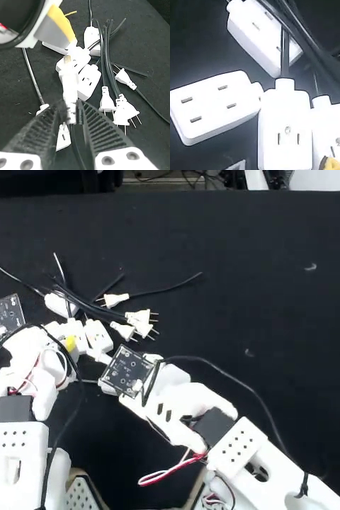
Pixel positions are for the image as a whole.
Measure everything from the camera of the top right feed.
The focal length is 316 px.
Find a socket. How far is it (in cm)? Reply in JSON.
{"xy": [285, 136], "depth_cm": 18.1}
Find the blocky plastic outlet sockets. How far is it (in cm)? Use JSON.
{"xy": [213, 104], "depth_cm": 17.6}
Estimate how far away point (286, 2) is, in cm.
19.9
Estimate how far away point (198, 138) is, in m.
0.175
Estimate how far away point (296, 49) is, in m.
0.201
